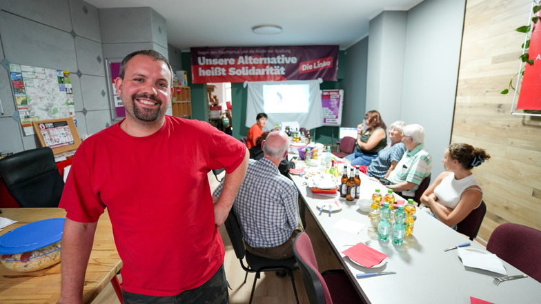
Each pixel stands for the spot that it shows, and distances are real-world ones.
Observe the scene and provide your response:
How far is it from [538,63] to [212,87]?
27.6 ft

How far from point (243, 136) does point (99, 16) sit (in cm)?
440

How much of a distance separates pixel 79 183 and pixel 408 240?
1649 mm

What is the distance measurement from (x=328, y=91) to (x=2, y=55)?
6.38m

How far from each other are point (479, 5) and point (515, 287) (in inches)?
115

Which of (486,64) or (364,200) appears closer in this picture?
(364,200)

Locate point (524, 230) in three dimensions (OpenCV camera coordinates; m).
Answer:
(1.36, 0.42, 1.33)

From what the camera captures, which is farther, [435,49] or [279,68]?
[279,68]

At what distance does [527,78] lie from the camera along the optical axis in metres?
2.17

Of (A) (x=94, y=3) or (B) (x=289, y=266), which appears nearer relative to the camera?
(B) (x=289, y=266)

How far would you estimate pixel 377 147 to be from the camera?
12.4 ft

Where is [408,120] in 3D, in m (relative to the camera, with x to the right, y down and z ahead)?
(2.26, -0.51, 4.09)

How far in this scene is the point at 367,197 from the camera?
6.85 feet

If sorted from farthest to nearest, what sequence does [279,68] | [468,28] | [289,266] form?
[279,68] → [468,28] → [289,266]

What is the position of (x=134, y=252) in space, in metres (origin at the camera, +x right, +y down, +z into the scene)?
(-0.53, 0.39, 0.98)

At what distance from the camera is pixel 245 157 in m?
1.20

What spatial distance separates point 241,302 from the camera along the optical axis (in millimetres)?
1960

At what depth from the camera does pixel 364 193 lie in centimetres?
218

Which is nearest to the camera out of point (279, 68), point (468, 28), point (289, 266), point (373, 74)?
point (289, 266)

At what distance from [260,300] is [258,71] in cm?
570

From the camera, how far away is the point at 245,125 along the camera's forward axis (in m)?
7.47

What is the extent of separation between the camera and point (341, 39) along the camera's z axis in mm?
6055

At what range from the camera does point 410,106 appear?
4000 mm
